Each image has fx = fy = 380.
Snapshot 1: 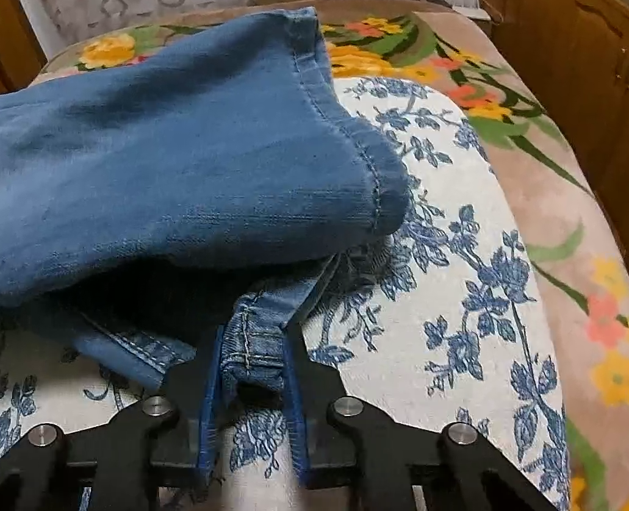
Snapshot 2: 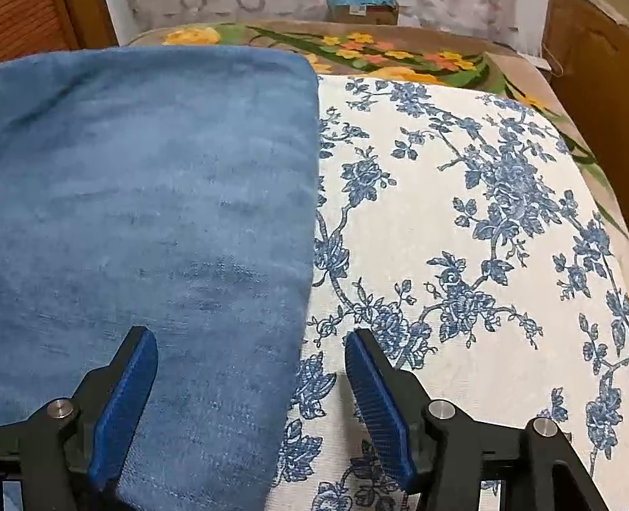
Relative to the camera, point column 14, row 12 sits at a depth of 24.6 in.
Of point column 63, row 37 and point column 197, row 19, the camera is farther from point column 197, row 19.
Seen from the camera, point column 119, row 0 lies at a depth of 59.5 in.
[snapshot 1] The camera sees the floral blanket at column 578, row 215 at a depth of 18.8 in.
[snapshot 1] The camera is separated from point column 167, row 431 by 2.7 in.
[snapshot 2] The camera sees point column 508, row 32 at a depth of 57.7 in.
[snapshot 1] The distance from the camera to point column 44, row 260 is 3.8 in.
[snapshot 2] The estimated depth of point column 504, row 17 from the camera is 55.7 in.
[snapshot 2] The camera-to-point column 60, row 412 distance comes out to 2.6 in.
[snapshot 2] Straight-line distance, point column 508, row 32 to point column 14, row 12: 79.1 in.
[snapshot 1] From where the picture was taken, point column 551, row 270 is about 16.7 in away.
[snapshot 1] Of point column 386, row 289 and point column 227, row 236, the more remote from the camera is point column 386, row 289.
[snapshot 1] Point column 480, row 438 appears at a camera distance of 2.8 in.
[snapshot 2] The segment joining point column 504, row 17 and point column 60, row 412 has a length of 80.4 in.
